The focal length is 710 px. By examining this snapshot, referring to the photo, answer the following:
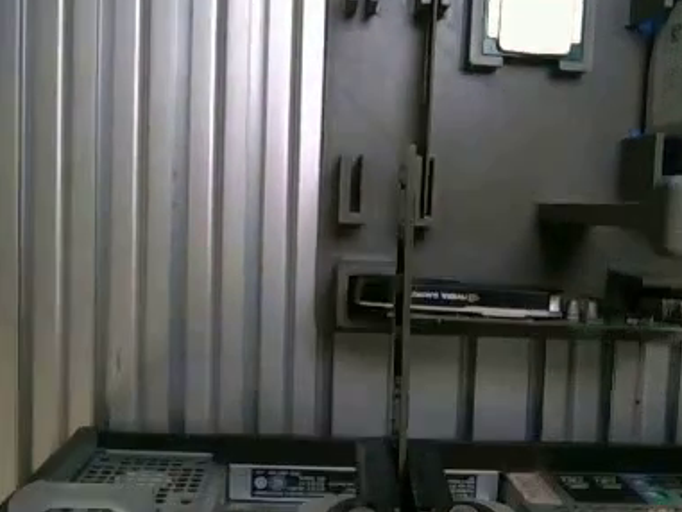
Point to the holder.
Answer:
[482, 176]

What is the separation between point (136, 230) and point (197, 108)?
7.2 cm

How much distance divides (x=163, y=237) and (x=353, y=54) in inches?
5.46

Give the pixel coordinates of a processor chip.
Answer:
[536, 13]

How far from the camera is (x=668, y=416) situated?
399 millimetres

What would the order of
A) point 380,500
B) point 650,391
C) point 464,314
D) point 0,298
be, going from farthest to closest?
point 650,391, point 0,298, point 464,314, point 380,500

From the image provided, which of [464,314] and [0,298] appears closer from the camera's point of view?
[464,314]

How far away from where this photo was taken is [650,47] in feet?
1.229

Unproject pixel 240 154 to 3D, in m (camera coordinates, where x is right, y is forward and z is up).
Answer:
(-0.053, 0.374, 0.054)

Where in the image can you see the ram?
(401,283)

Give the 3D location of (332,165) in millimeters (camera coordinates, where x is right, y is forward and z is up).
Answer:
(-5, 374, 48)

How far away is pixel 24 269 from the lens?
369 mm

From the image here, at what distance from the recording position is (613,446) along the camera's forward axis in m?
0.381

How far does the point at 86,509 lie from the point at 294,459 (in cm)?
14.2

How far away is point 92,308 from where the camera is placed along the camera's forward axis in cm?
37.2

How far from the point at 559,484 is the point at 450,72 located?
0.221 meters

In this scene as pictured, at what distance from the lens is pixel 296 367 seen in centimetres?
38.2

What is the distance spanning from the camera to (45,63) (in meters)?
0.366

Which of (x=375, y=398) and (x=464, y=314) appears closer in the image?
(x=464, y=314)

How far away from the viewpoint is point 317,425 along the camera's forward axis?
0.385 m
